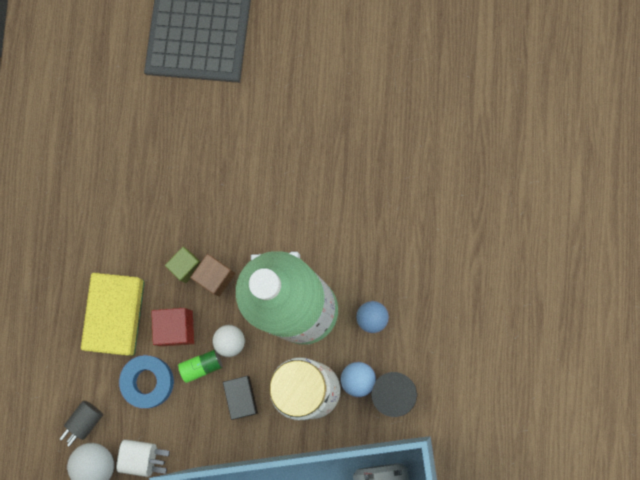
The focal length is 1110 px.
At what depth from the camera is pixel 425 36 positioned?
146.3 cm

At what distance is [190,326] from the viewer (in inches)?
56.03

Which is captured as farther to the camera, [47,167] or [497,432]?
[47,167]

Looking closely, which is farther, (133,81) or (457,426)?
(133,81)

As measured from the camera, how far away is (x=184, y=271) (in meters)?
1.417

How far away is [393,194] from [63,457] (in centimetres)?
54.4

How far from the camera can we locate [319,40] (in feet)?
4.854

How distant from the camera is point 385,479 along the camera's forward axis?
1.318m

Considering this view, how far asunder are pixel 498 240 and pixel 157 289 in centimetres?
44.5

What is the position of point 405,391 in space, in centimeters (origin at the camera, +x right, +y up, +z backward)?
(10.4, -18.5, -136.0)

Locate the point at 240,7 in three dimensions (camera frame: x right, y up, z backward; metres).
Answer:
(-0.106, 0.309, -1.481)

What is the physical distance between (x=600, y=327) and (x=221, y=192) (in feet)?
1.686

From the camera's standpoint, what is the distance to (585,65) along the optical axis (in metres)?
1.433

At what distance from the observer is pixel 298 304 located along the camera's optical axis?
1172 millimetres

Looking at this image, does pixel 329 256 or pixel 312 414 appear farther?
pixel 329 256

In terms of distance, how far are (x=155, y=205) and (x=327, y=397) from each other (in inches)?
14.61

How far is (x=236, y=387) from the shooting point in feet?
4.606

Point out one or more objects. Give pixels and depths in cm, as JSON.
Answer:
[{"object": "ball", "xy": [228, 340], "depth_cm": 139.4}]
